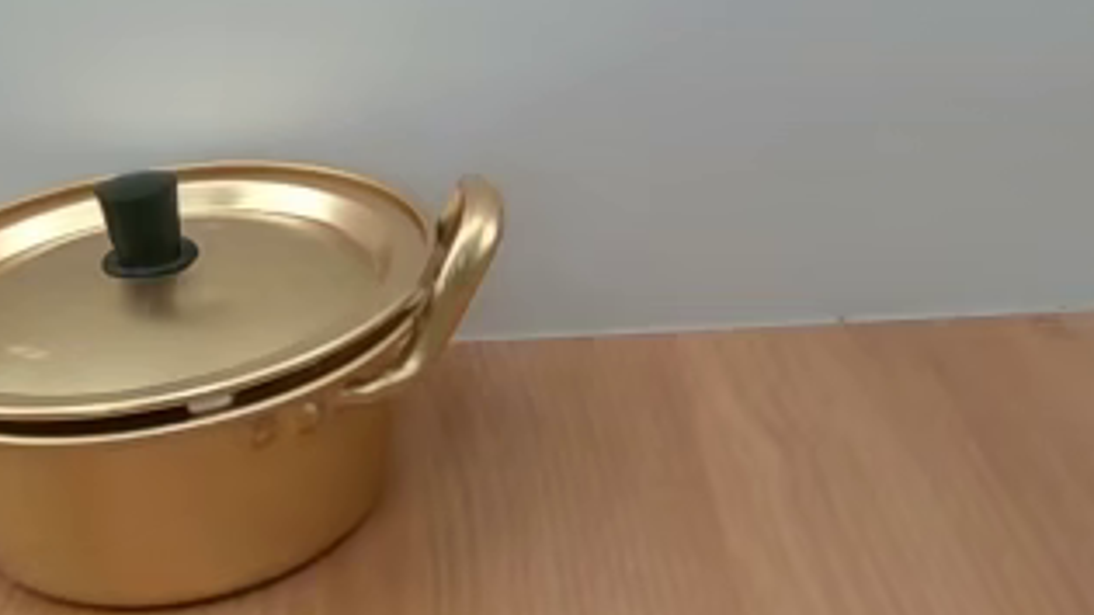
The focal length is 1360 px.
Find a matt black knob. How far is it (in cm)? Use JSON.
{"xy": [137, 203], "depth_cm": 36.6}
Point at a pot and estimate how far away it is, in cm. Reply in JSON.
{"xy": [154, 363], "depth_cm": 33.4}
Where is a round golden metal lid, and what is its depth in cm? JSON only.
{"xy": [15, 317], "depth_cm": 36.9}
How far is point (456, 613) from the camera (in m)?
0.365
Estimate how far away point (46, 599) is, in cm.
38.2
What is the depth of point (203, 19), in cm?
44.7
